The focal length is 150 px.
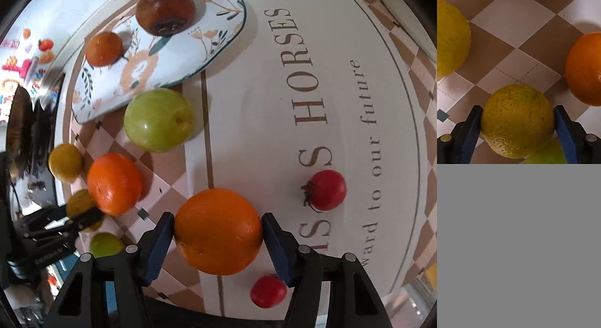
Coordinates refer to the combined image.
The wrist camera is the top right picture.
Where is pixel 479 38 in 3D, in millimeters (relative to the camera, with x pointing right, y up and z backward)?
(-36, 39, -131)

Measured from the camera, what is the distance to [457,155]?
0.065m

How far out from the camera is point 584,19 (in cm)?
13.4

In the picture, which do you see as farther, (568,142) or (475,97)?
(475,97)

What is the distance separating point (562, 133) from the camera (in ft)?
0.303

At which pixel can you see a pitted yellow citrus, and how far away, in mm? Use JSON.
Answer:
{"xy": [516, 123], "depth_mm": 94}

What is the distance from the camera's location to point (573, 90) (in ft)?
0.376

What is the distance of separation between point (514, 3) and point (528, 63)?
0.058m

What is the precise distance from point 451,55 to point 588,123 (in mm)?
150

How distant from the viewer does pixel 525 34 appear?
0.133 m

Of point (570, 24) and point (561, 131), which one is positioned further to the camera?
point (570, 24)

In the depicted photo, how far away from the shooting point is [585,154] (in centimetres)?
6.5

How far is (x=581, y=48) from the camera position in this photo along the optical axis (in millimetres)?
104

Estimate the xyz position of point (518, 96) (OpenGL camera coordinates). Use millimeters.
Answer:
(0, -10, -102)

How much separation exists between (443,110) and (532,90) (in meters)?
0.095

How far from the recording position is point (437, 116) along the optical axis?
0.141m

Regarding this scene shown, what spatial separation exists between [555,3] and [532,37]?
42 mm

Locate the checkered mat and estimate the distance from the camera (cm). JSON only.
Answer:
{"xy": [516, 19], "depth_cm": 13.0}

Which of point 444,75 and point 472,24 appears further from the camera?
point 472,24
